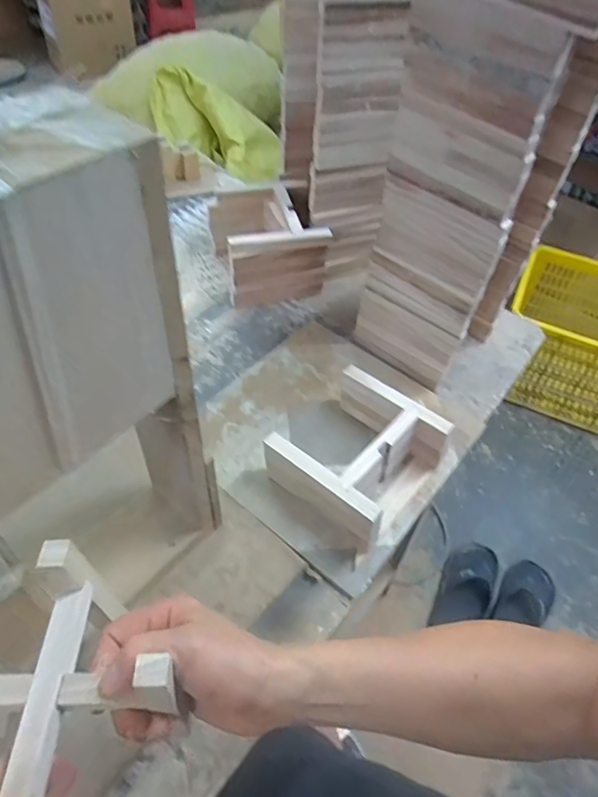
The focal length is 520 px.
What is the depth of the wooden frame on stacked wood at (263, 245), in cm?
84.0
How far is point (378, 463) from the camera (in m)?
0.563
